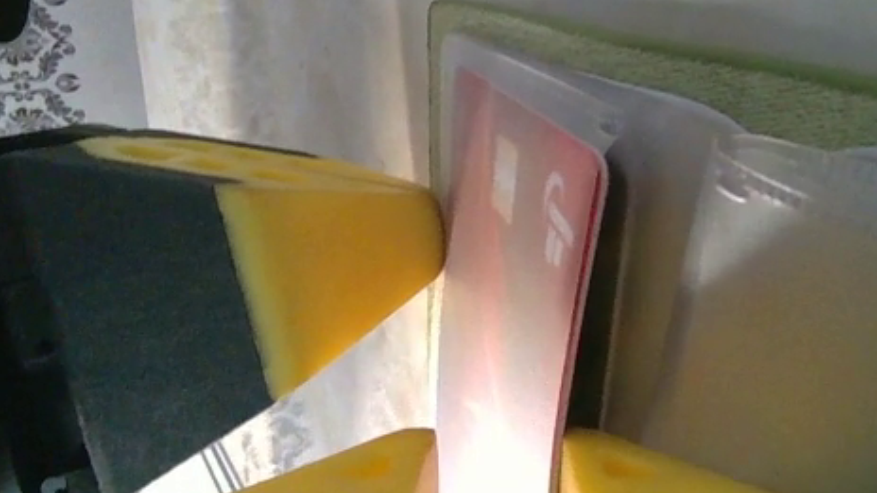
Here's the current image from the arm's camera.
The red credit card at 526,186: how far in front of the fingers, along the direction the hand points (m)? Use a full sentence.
Looking down the gripper's axis, the fingertips are behind the red credit card at 526,186 by 0.025 meters.
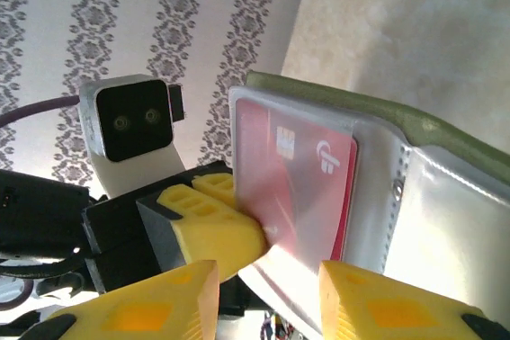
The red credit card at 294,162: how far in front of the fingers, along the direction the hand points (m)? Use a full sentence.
Looking down the gripper's axis, the fingertips are behind the red credit card at 294,162 by 0.038 meters.
